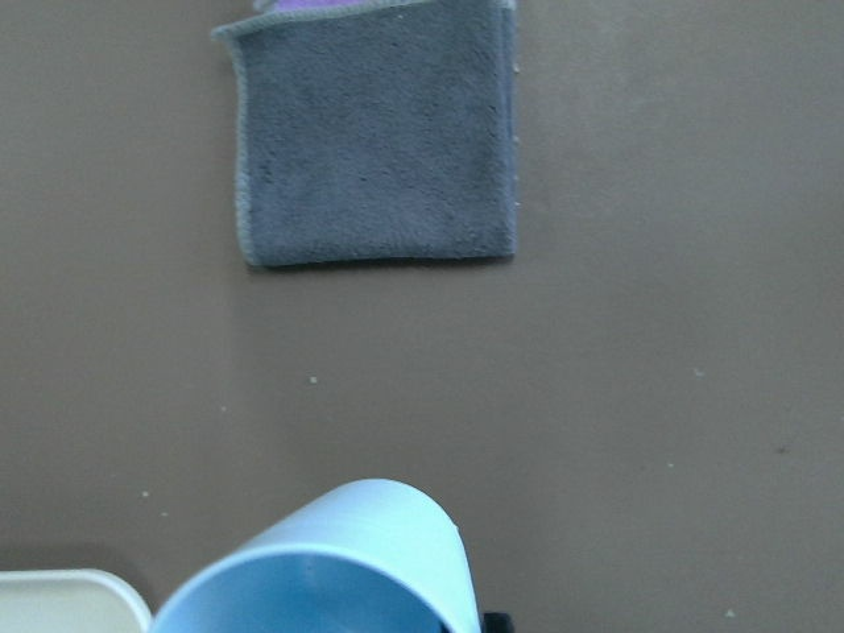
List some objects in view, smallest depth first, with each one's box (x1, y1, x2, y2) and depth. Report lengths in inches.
gray cloth: [214, 0, 516, 266]; 10.8 in
white plastic tray: [0, 570, 150, 633]; 11.0 in

